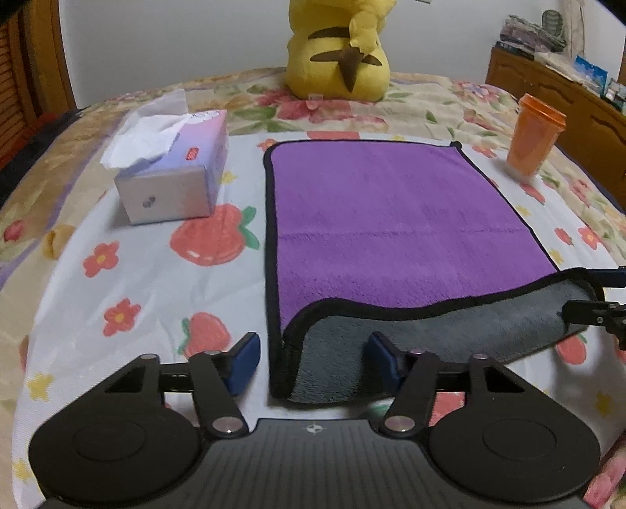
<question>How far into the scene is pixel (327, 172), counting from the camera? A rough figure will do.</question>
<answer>31 centimetres</answer>
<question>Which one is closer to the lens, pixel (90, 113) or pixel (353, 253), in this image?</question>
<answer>pixel (353, 253)</answer>
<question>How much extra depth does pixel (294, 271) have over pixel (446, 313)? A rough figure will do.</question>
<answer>3 centimetres</answer>
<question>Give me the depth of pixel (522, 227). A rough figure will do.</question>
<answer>28 centimetres</answer>
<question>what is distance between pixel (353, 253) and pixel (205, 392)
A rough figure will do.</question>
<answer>18 centimetres</answer>
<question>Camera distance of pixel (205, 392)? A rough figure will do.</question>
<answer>7 centimetres</answer>
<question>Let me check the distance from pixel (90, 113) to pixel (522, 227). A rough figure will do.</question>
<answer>93 centimetres</answer>
